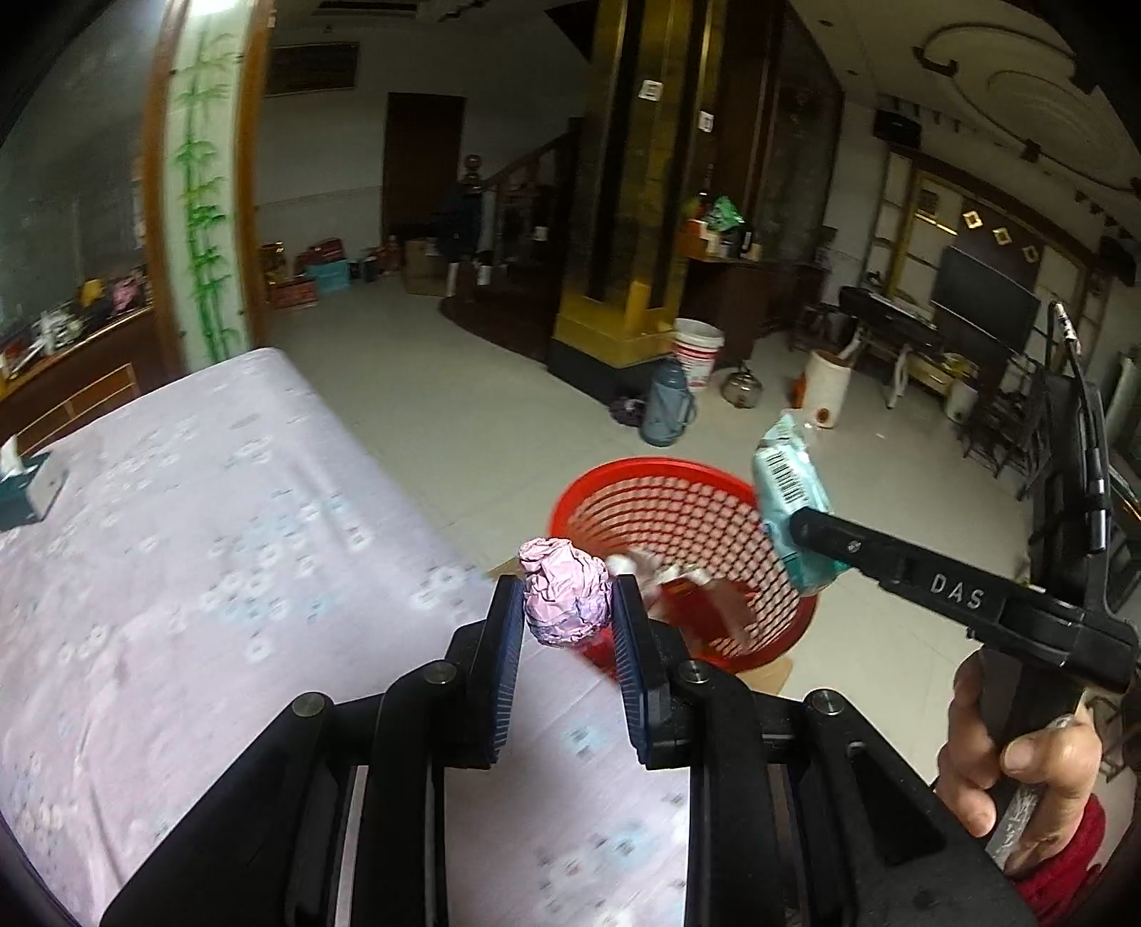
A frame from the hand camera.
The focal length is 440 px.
Would the crumpled pink paper ball need a longer hook than the kettle to pull it in to the camera? Return JSON.
Answer: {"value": "no"}
If you cropped rows off the top of the photo one at a time, which of the blue flask or the crumpled pink paper ball would disappear first? Return JSON.
Answer: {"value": "the blue flask"}
Which way should a virtual pan shift the view, right or left, so that the kettle drifts toward the centre? Return JSON.
Answer: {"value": "right"}
Relative to the kettle, is the camera's pointing error a rightward one? Return JSON.
Answer: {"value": "no"}
If the picture loses rows of pixels from its top, does the blue flask outlast the crumpled pink paper ball? Return JSON.
Answer: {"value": "no"}
